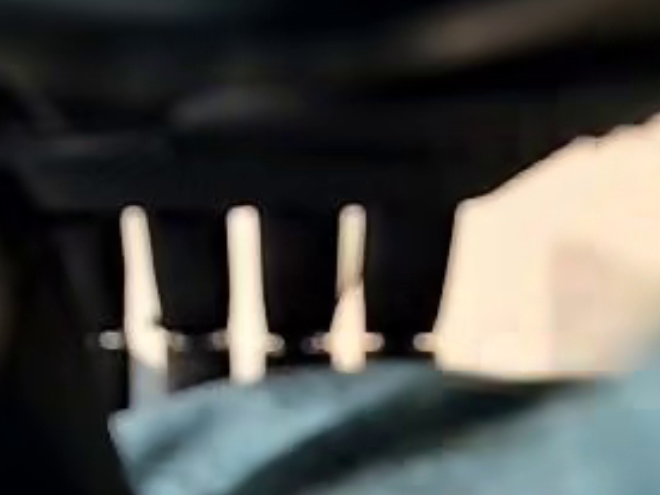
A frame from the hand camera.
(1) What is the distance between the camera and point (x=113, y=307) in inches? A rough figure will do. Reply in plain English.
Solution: Measured from the camera, point (x=113, y=307) is 6 inches away.
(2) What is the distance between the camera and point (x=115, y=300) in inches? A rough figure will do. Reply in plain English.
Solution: Measured from the camera, point (x=115, y=300) is 6 inches away.
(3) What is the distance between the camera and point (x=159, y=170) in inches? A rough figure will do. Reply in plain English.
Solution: Measured from the camera, point (x=159, y=170) is 3 inches away.
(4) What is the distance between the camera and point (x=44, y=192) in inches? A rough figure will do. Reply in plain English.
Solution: Measured from the camera, point (x=44, y=192) is 3 inches away.
